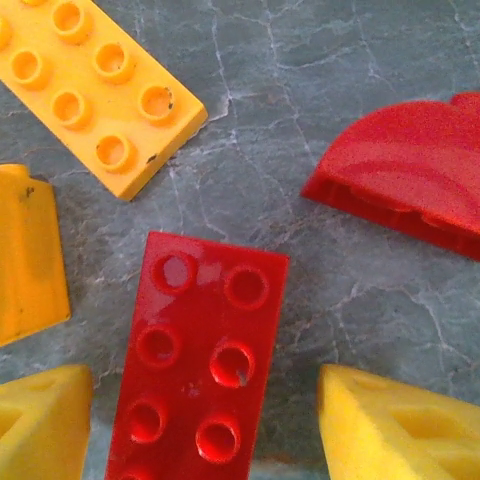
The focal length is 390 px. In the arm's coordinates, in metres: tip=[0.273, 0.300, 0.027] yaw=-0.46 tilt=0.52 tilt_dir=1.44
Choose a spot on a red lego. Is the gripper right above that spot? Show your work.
Red lego: pixel (195, 360)
Where the gripper would land: (205, 383)
Error right in the image ≈ 0.000 m
Error up in the image ≈ 0.009 m
Image right, in the arm's axes = (cos(yaw), sin(yaw)) = (cos(-0.46), sin(-0.46)) = (0.896, -0.444)
Image up, in the arm's axes = (-sin(yaw), cos(yaw)) = (0.444, 0.896)
Move = error right × image right + error up × image up = 0.000 × (0.896, -0.444) + 0.009 × (0.444, 0.896) = (0.004, 0.008) m
Goal = tip + move = (0.273, 0.300) + (0.004, 0.008) = (0.277, 0.308) m
Distance to move = √(0.004² + 0.008²) = 0.009 m
Lined up (within 0.02 m)? 0.009 < 0.02, so yes
